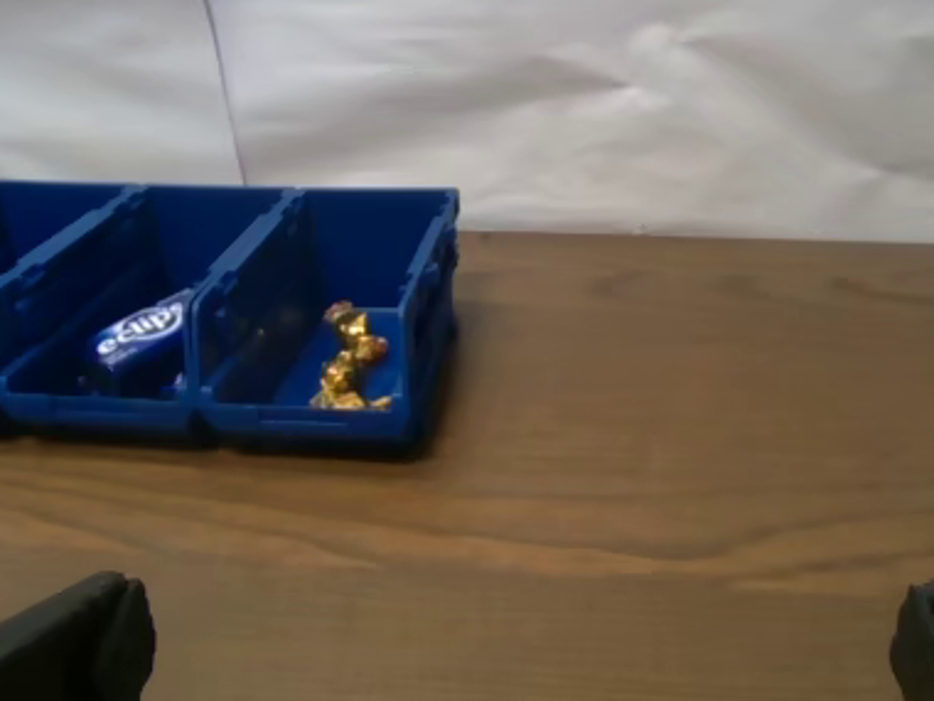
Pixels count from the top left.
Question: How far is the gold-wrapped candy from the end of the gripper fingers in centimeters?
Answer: ~36.6 centimeters.

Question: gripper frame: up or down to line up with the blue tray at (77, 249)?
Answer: Down.

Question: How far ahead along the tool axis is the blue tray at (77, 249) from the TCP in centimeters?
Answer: ~31.3 centimeters.

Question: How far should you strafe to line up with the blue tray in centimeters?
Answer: Left: 24.3 centimeters.

